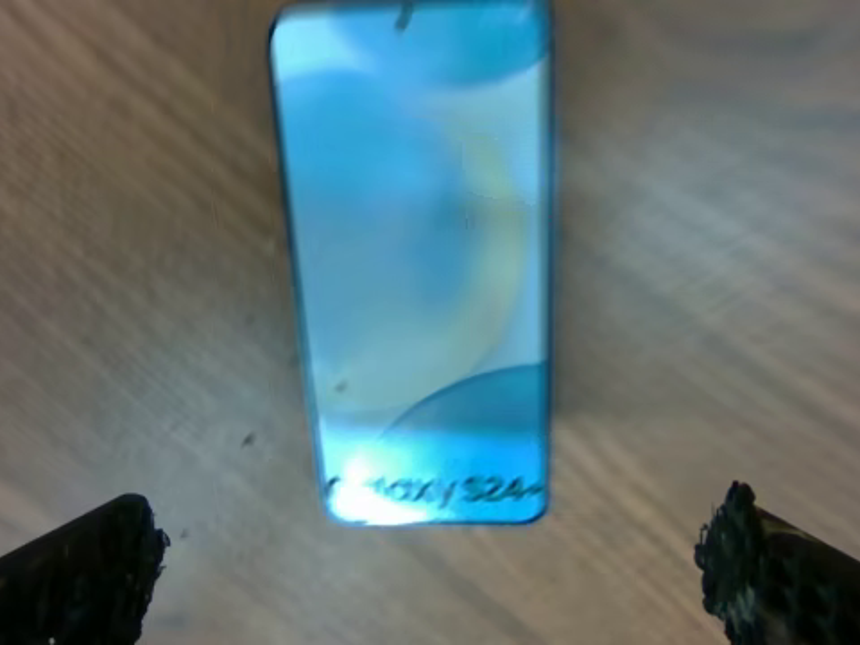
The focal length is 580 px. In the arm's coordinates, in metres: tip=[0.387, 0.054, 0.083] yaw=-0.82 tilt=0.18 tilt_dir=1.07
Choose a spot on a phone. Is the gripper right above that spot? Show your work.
Phone: at (414, 79)
Going straight down, the gripper lands at: (455, 358)
Error right in the image ≈ -0.013 m
Error up in the image ≈ 0.077 m
Image right, in the arm's axes = (cos(yaw), sin(yaw)) = (cos(-0.82), sin(-0.82)) = (0.682, -0.731)
Image up, in the arm's axes = (-sin(yaw), cos(yaw)) = (0.731, 0.682)
Move = error right · image right + error up · image up = -0.013 · (0.682, -0.731) + 0.077 · (0.731, 0.682) = (0.047, 0.062) m
Goal = tip + move = (0.387, 0.054) + (0.047, 0.062) = (0.434, 0.116) m
Length of the move = √(0.047² + 0.062²) = 0.078 m
Lined up (within 0.02 m)? 0.078 ≥ 0.02, so no
